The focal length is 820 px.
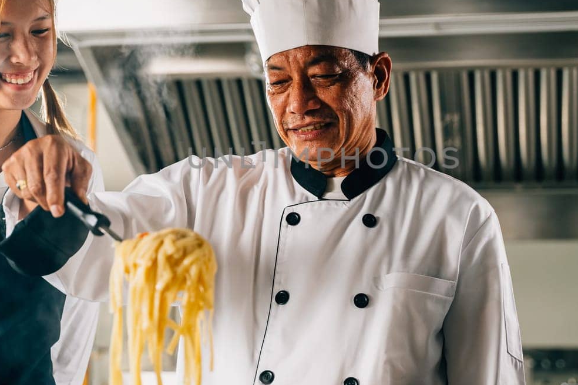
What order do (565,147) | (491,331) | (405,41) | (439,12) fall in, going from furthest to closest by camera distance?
(565,147), (405,41), (439,12), (491,331)

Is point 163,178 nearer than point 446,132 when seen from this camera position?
Yes

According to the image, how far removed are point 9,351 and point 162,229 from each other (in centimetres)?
47

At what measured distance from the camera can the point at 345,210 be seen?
6.66 ft

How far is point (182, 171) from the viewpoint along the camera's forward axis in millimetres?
2135

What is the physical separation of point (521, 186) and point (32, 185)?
7.74 feet

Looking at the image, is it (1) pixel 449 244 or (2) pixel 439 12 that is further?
(2) pixel 439 12

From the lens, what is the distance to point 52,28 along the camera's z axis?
7.33ft

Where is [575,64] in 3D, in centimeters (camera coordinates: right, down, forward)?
(108, -48, 305)

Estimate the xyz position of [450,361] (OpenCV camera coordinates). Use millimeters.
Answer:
(382, 399, 1948)

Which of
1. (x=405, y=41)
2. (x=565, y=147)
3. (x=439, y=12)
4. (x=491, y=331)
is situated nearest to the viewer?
(x=491, y=331)

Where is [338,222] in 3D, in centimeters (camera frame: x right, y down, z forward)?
(12, 7, 202)

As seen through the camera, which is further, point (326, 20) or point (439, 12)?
point (439, 12)

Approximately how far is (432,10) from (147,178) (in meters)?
1.03

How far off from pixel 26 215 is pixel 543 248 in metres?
3.15

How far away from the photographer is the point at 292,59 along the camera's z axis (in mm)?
1996

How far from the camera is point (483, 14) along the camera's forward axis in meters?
2.51

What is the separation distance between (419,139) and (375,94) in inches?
60.3

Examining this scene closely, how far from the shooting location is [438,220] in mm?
2004

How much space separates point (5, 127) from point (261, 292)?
2.61ft

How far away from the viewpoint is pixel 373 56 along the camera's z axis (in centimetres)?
208

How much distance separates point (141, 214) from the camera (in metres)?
2.03

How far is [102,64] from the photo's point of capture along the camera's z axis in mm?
2486
